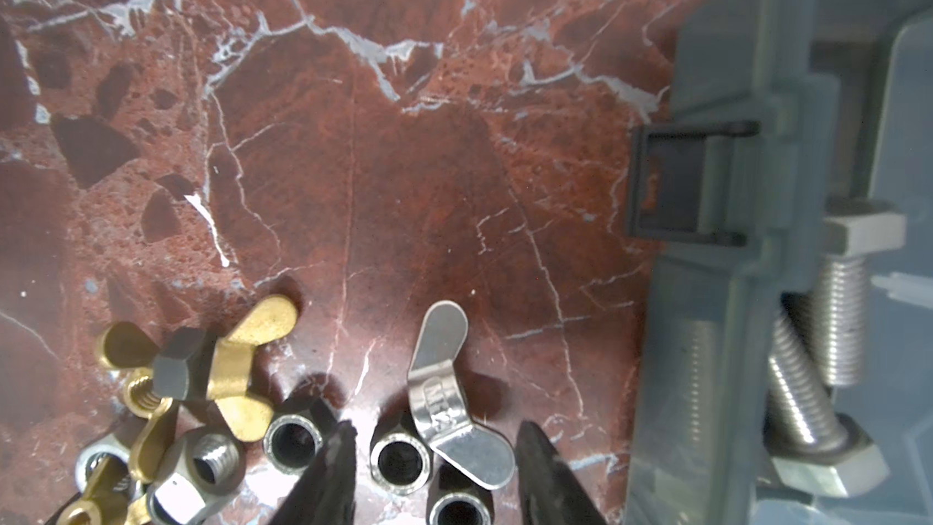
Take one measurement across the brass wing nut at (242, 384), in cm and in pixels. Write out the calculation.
Actual span ≈ 4.4 cm
Opposite edges: (231, 431), (264, 299)
Span in the image = sqrt((264 - 231)^2 + (431 - 299)^2) = 136 px
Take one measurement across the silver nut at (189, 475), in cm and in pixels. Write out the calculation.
Actual span ≈ 2.4 cm
Opposite edges: (166, 452), (221, 507)
Span in the image = sqrt((221 - 166)^2 + (507 - 452)^2) = 78 px
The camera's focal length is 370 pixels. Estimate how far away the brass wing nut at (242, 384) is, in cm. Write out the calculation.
Depth = focal length * actual span / span in the image = 370 * 4.4 / 136 = 12.0 cm
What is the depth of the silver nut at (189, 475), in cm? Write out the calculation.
Depth = focal length * actual span / span in the image = 370 * 2.4 / 78 = 11.4 cm
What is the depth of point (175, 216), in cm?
13.2
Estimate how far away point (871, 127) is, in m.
0.114
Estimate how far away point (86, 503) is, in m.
0.118
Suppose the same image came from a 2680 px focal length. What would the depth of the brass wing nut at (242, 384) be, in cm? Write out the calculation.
Depth = focal length * actual span / span in the image = 2680 * 4.4 / 136 = 86.7 cm
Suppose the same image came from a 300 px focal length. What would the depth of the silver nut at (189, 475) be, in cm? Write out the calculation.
Depth = focal length * actual span / span in the image = 300 * 2.4 / 78 = 9.2 cm
